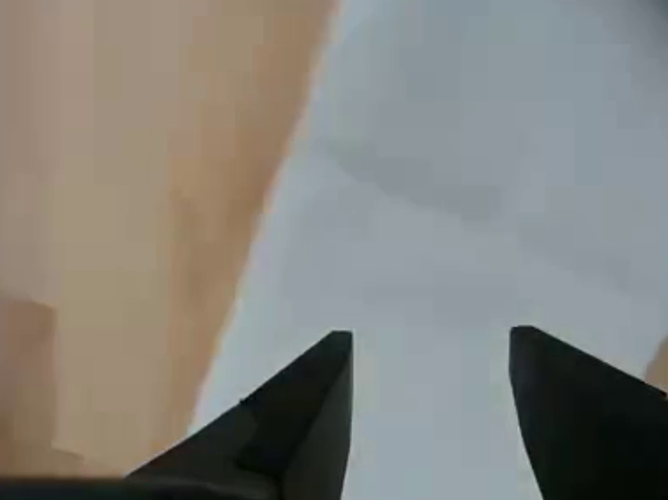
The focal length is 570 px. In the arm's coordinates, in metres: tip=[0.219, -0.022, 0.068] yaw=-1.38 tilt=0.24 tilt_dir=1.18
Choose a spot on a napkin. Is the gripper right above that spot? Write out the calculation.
Napkin: pixel (518, 196)
Spot straight below the gripper: (463, 259)
Offset right in the picture ~ 0.017 m
Offset up in the picture ~ 0.021 m
Picture right, in the arm's axes = (cos(yaw), sin(yaw)) = (cos(-1.38), sin(-1.38)) = (0.190, -0.982)
Picture up, in the arm's axes = (-sin(yaw), cos(yaw)) = (0.982, 0.190)
Move = offset right * picture right + offset up * picture up = 0.017 * (0.190, -0.982) + 0.021 * (0.982, 0.190) = (0.024, -0.013) m
Goal = tip + move = (0.219, -0.022) + (0.024, -0.013) = (0.243, -0.035) m
Length of the move = sqrt(0.024**2 + (-0.013)**2) = 0.027 m
Lined up (within 0.02 m)? 0.027 >= 0.02, so no
